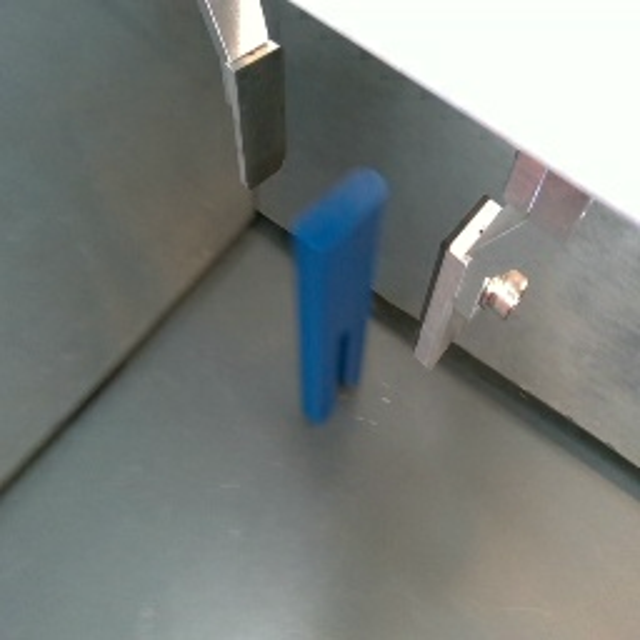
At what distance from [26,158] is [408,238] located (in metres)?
0.211

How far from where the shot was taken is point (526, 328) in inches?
8.22

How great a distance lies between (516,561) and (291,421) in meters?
0.120

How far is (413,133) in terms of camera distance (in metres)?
0.234

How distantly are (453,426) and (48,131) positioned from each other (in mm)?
248

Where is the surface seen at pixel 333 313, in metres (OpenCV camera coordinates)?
(0.009, -0.003, 0.162)

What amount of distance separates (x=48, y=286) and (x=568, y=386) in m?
0.275

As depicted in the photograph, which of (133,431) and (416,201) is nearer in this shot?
(133,431)

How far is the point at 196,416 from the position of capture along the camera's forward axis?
0.713ft

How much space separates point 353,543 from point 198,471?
3.27 inches

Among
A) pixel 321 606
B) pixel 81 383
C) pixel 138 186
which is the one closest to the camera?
pixel 321 606

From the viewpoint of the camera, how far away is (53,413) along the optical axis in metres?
0.205

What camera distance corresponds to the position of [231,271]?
268mm

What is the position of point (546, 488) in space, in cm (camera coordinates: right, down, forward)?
(11.8, 6.3, 19.6)

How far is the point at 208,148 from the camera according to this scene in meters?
0.261

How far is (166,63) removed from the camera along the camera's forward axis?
24.6 centimetres

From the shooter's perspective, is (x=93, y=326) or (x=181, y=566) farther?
(x=93, y=326)

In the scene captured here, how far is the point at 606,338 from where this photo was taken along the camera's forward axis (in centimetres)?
19.4

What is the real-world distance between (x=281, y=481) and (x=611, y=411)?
167mm

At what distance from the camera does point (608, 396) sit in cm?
19.3

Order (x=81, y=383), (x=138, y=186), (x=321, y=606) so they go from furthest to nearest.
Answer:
(x=138, y=186) → (x=81, y=383) → (x=321, y=606)

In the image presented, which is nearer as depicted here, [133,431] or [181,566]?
[181,566]

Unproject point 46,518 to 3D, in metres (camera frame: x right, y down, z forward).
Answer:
(-0.131, 0.073, 0.191)
